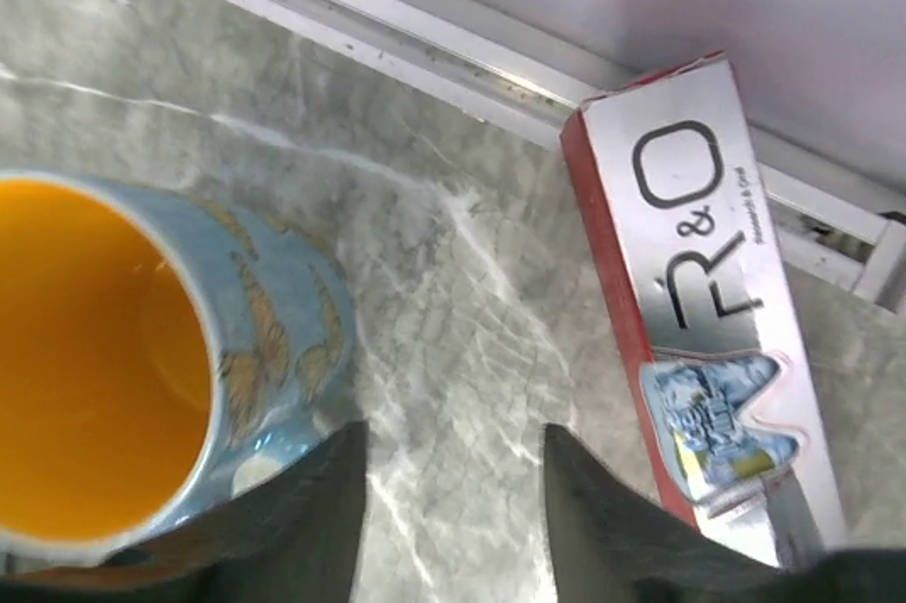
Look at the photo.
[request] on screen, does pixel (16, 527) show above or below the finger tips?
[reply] Below.
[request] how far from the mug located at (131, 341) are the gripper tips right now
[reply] Around 5.9 inches.
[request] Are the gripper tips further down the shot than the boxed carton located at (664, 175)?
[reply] Yes.
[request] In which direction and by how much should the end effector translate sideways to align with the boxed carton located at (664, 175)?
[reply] Right 2.4 inches.
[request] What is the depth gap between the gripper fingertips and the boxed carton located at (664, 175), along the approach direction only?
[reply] Around 3.6 inches.
